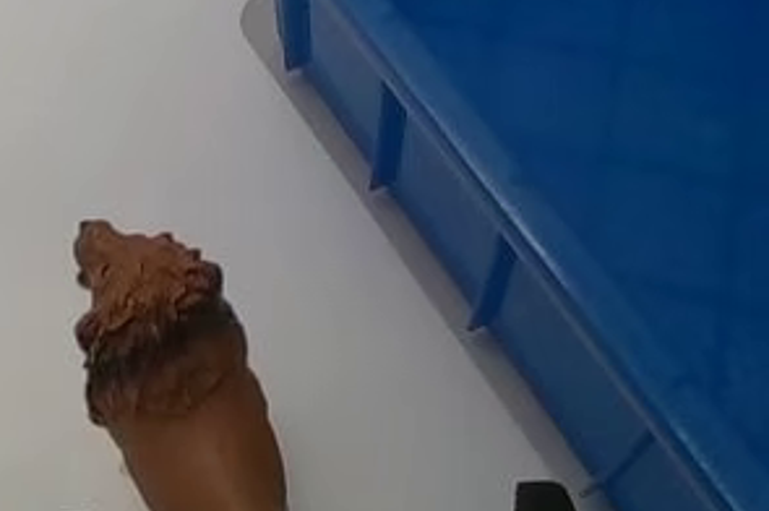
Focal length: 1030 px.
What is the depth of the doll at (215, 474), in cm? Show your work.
Real size ~ 2.7 cm
Edges: (141, 497), (281, 454)
Size in the image = sqrt((281 - 141)**2 + (497 - 454)**2) = 146 px
Distance = focal length * real size / size in the image = 1030 * 2.7 / 146 = 19.0 cm
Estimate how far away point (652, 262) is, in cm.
25.3
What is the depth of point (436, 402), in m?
0.242
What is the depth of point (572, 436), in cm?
23.0
